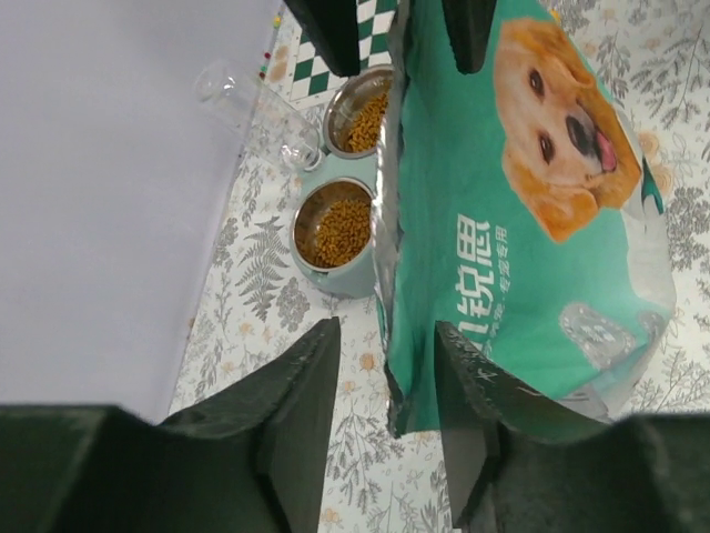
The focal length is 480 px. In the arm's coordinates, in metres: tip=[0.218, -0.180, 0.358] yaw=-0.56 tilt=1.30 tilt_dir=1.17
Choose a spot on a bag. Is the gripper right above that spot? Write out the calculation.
Bag: at (521, 232)
Going straight down, the gripper lands at: (578, 416)
Gap right in the image ≈ 0.031 m (measured parallel to the ground, though from here the point appears left of the landing spot)
Gap up in the image ≈ 0.056 m
Image right, in the arm's axes = (cos(yaw), sin(yaw)) = (cos(-0.56), sin(-0.56)) = (0.847, -0.531)
Image up, in the arm's axes = (-sin(yaw), cos(yaw)) = (0.531, 0.847)
Move = gap right * image right + gap up * image up = 0.031 * (0.847, -0.531) + 0.056 * (0.531, 0.847) = (0.056, 0.031) m
New position = tip + move = (0.218, -0.180) + (0.056, 0.031) = (0.274, -0.149) m
Length of the move = sqrt(0.056^2 + 0.031^2) = 0.064 m
Lined up (within 0.02 m)? 0.064 >= 0.02, so no
